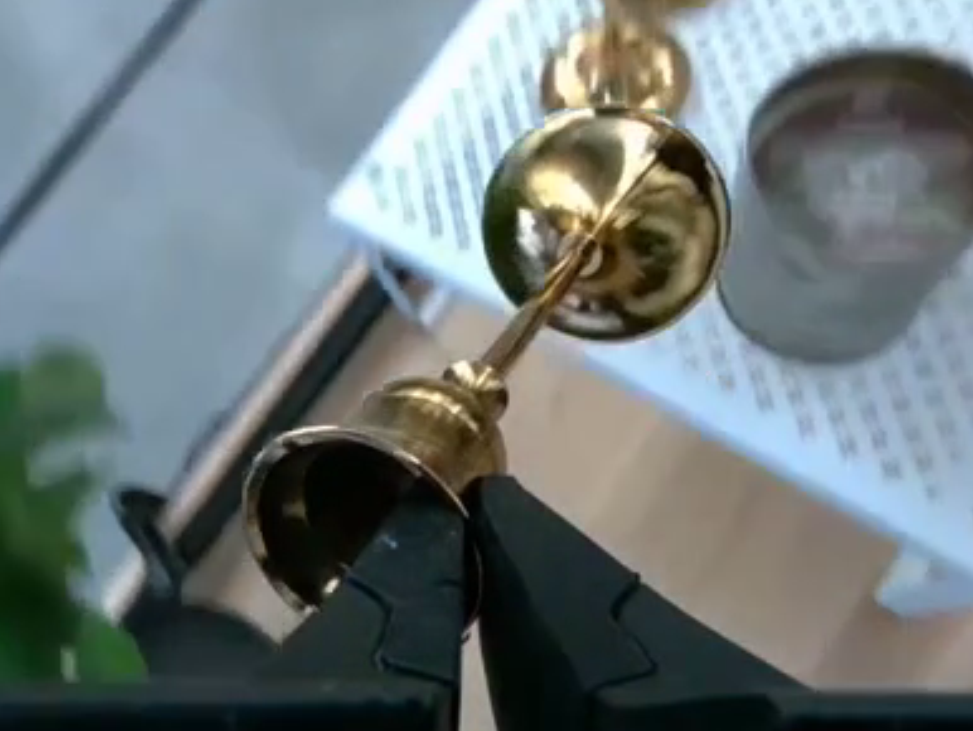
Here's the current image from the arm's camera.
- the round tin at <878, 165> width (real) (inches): 2.9
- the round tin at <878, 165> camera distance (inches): 10.2
